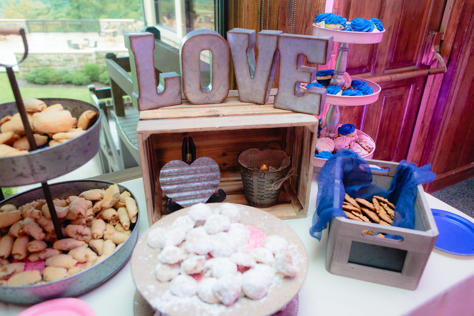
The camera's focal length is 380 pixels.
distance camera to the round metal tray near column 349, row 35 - 109.7 centimetres.
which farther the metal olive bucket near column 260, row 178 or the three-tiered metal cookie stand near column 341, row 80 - The three-tiered metal cookie stand.
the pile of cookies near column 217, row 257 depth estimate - 73.3 centimetres.
